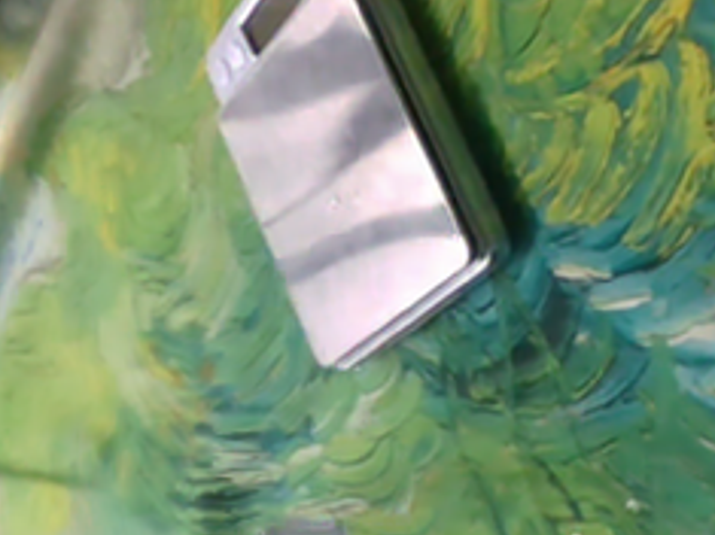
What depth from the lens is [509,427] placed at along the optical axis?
408 mm

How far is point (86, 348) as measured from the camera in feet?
2.234

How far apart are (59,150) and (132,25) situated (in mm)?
114

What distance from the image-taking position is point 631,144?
0.344 metres

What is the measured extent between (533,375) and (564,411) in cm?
1.4

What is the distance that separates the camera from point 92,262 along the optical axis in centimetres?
65.1

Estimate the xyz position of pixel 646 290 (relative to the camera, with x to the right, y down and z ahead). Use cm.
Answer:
(7.3, 0.6, 35.2)

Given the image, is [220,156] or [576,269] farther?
[220,156]

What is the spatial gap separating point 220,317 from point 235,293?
19 millimetres

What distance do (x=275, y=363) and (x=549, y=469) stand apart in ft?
0.502

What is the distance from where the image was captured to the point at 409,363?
1.480 ft

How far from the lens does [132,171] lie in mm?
593

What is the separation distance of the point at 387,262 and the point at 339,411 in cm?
9.4

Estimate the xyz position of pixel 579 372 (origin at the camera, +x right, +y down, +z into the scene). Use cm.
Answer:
(6.1, 2.9, 38.2)

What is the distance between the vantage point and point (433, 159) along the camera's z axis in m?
0.390

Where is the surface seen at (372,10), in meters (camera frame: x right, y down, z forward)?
(0.004, -0.075, 0.400)

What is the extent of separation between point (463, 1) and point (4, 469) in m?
0.523

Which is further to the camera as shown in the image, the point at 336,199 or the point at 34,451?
the point at 34,451

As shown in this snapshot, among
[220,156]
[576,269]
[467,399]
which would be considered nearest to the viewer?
[576,269]

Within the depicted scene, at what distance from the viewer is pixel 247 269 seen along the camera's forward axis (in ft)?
1.726

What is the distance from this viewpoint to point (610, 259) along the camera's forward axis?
36.1cm

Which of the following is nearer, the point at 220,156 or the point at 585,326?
the point at 585,326

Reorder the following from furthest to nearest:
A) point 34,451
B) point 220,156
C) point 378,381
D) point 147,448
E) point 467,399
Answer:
1. point 34,451
2. point 147,448
3. point 220,156
4. point 378,381
5. point 467,399
